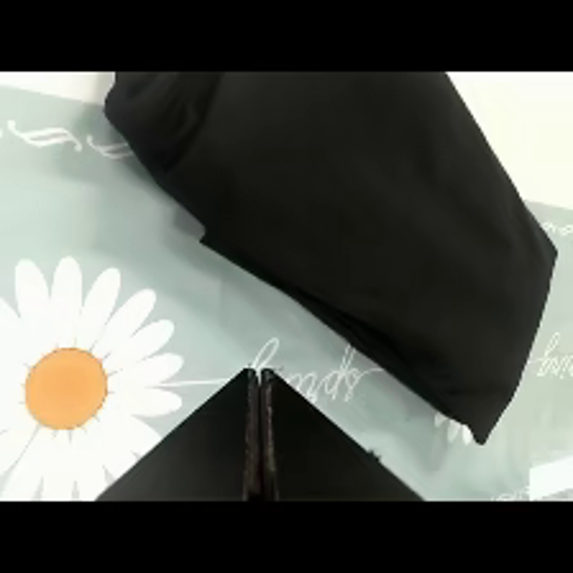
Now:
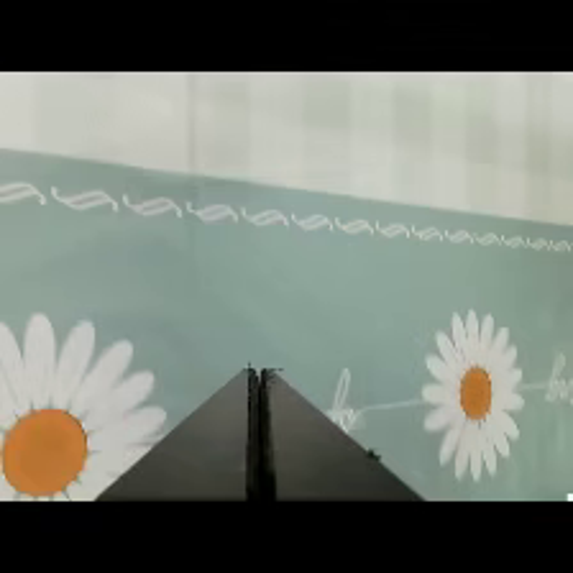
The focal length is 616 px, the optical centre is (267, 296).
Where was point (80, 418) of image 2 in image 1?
[101, 359]
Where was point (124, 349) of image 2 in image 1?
[147, 297]
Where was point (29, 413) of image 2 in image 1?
[53, 351]
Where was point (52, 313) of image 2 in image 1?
[81, 257]
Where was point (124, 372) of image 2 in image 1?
[145, 319]
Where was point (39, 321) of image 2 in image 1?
[67, 263]
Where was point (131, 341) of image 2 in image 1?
[155, 290]
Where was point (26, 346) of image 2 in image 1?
[55, 287]
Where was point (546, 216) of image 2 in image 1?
[559, 199]
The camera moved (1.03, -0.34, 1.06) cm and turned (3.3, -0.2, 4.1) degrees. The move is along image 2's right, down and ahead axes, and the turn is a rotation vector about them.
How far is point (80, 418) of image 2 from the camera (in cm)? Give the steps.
In image 1: (101, 359)
Lens distortion: small
Without the rotation = (101, 359) rotated by (-3.3, 0.2, -4.1) degrees = (108, 407)
Parallax in x = 108 - 80 = 28 px
Pixels from centre = 108 - 267 = -159 px
Depth = (focal length * move right - pixels from centre * move ahead) / parallax = (616 * 1.03 - (-159) * 1.06) / 28 = (634.48 - (-168.54)) / 28 = 803.02 / 28 = 28.7 cm
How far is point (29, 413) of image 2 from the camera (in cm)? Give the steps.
In image 1: (53, 351)
Lens distortion: small
Without the rotation = (53, 351) rotated by (-3.3, 0.2, -4.1) degrees = (60, 402)
Parallax in x = 60 - 29 = 31 px
Pixels from centre = 60 - 267 = -207 px
Depth = (focal length * move right - pixels from centre * move ahead) / parallax = (616 * 1.03 - (-207) * 1.06) / 31 = (634.48 - (-219.42)) / 31 = 853.9 / 31 = 27.5 cm
